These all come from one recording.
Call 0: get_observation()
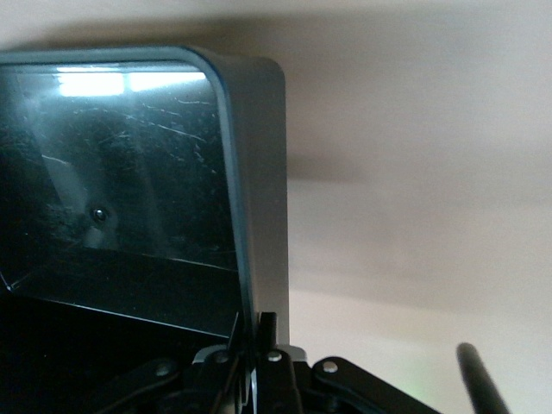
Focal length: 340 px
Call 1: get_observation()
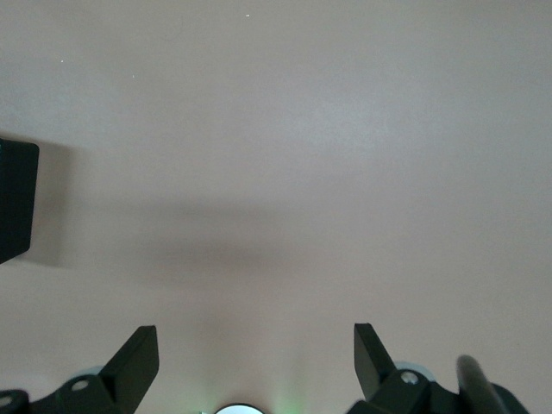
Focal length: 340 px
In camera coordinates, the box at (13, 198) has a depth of 59.3 cm.
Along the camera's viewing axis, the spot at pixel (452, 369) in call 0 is 36.9 cm out.
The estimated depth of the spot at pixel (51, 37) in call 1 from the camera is 62.0 cm.
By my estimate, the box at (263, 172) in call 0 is 14.2 cm from the camera.
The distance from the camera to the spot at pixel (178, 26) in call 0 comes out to 23.0 cm.
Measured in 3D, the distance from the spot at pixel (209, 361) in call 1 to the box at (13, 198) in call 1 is 48.8 cm.
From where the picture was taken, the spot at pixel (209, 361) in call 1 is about 70.6 cm away.
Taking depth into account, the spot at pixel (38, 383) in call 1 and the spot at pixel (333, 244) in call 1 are 71.3 cm apart.
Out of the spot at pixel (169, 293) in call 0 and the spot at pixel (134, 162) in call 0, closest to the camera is the spot at pixel (134, 162) in call 0.
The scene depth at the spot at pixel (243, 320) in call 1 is 68.9 cm.
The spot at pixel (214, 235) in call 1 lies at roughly 66.5 cm from the camera.
